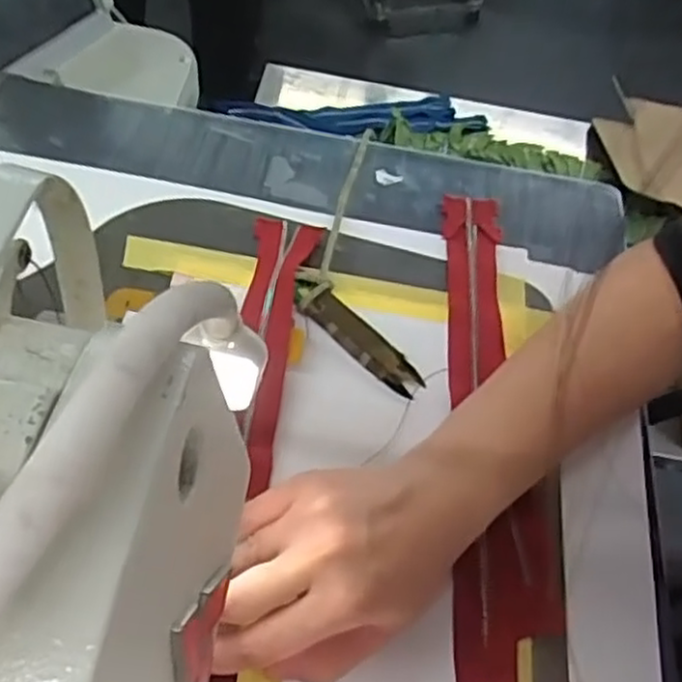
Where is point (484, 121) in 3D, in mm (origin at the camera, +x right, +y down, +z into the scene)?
(192, -295, 980)

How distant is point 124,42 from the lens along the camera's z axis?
0.73m

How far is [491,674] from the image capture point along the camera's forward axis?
0.35 meters

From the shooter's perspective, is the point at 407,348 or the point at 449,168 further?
the point at 449,168

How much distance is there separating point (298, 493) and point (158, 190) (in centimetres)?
26.1

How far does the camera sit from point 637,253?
42.3 centimetres

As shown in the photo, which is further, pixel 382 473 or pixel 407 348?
pixel 407 348

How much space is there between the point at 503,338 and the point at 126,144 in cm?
29.2

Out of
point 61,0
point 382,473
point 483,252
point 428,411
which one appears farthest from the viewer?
point 61,0

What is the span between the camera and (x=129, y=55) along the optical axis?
72.6 cm

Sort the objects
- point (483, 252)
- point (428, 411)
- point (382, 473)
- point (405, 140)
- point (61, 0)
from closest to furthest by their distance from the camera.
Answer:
point (382, 473), point (428, 411), point (483, 252), point (61, 0), point (405, 140)

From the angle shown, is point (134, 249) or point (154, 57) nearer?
point (134, 249)

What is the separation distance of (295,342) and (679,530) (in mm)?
865

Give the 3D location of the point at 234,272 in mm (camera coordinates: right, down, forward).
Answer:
(-67, -43, 462)

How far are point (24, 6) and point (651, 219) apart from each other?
699 millimetres

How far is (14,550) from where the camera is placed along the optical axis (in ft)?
0.30

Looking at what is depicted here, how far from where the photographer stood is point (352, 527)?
31.3 centimetres

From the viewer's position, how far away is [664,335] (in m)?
0.39

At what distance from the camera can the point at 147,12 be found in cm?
212.1

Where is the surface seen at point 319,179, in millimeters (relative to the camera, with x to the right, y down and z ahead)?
(-15, -113, 515)

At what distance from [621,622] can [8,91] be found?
0.53 meters

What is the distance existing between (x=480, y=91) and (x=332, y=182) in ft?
6.33

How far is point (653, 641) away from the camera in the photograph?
1.291 feet
